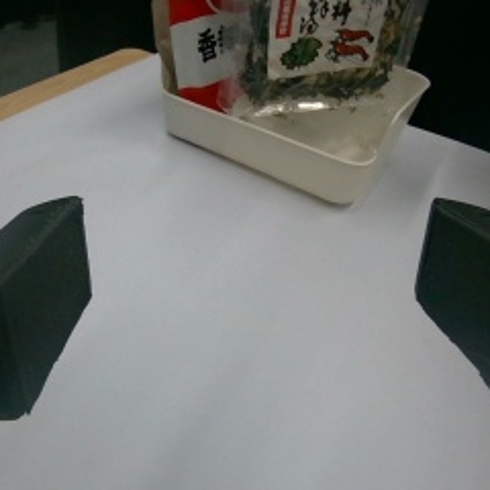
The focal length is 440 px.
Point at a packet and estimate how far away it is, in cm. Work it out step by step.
Position in the image: (321, 47)
Edges: (233, 58), (407, 58)
Size in the image = 407 - 233 = 174 px
Physical size: about 15.8 cm
Distance from the camera = focal length * physical size / size in the image = 440 * 15.8 / 174 = 40.0 cm
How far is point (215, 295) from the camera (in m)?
0.315
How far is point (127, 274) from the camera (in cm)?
31.9
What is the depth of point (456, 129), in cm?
59.1
